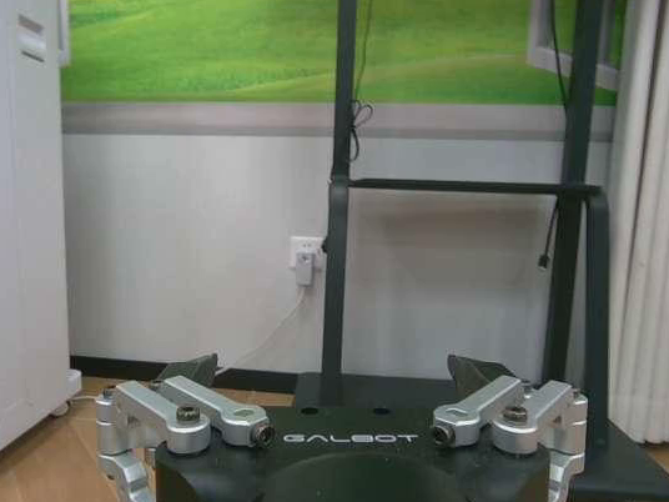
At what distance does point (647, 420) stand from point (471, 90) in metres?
0.850

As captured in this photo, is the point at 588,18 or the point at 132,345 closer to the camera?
the point at 588,18

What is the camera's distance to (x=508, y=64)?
3.898 ft

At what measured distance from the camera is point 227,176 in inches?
50.03

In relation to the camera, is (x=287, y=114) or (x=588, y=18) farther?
(x=287, y=114)

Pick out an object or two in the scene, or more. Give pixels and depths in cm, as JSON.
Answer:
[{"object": "black metal stand", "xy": [473, 186], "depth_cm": 94.2}]

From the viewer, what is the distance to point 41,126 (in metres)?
0.968

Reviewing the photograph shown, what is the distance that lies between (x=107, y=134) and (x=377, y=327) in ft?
2.899

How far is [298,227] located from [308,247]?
0.058 m

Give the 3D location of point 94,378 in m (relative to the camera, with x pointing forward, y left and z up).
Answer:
(1.355, 0.685, -0.365)

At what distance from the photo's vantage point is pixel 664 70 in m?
1.036

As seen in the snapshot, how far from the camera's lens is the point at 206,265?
130.7 cm

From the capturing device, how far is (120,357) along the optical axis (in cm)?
136.3

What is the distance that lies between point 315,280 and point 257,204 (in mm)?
250

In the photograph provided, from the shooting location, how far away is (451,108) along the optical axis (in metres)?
1.211

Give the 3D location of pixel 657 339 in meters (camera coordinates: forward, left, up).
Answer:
(1.096, -0.702, -0.192)

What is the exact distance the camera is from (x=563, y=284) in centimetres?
113.6

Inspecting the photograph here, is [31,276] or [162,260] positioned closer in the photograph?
[31,276]
